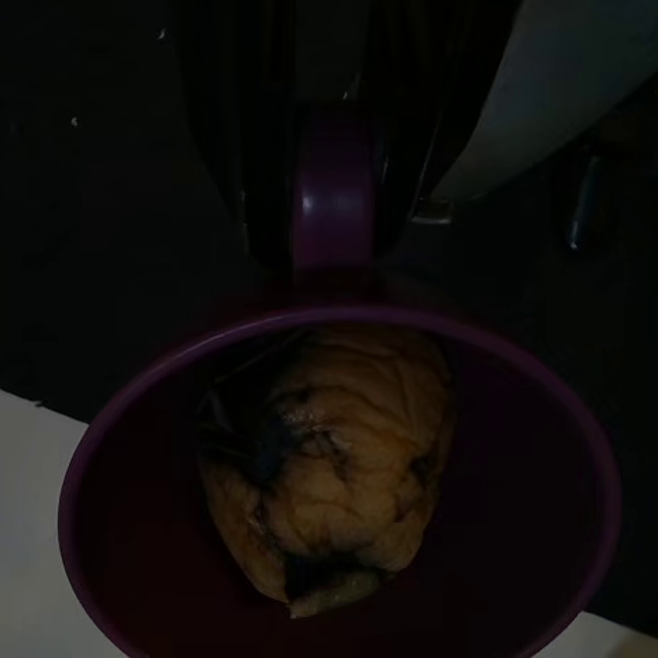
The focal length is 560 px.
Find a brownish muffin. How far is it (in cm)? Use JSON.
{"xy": [323, 492], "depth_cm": 10.2}
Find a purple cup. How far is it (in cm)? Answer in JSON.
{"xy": [510, 562], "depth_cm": 11.8}
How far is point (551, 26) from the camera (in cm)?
6.6
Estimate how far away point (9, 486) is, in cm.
48.3
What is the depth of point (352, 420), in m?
0.10
